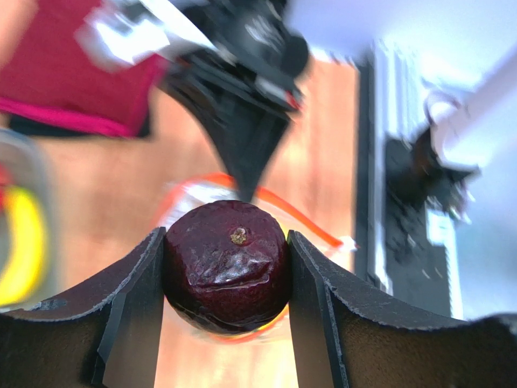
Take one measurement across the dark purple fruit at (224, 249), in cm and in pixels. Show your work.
Real span: about 5.0 cm
Endpoints: (222, 200), (230, 334)
Span in pixels = sqrt((230 - 222)^2 + (334 - 200)^2) = 134 px
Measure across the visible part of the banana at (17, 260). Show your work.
Real span: about 13.4 cm
Endpoints: (5, 305), (35, 197)
Span in pixels = sqrt((35 - 5)^2 + (305 - 197)^2) = 112 px
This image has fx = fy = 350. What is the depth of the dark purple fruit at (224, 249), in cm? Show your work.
Distance from the camera = focal length * real span / span in pixels = 350 * 5.0 / 134 = 13.1 cm
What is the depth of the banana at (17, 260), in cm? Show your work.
Distance from the camera = focal length * real span / span in pixels = 350 * 13.4 / 112 = 41.9 cm
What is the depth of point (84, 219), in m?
0.483
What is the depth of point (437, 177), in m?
0.458
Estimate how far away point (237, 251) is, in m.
0.124
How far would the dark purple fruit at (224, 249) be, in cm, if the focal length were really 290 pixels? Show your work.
Distance from the camera = focal length * real span / span in pixels = 290 * 5.0 / 134 = 10.8 cm
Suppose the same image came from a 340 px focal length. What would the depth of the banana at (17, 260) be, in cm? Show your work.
Distance from the camera = focal length * real span / span in pixels = 340 * 13.4 / 112 = 40.7 cm
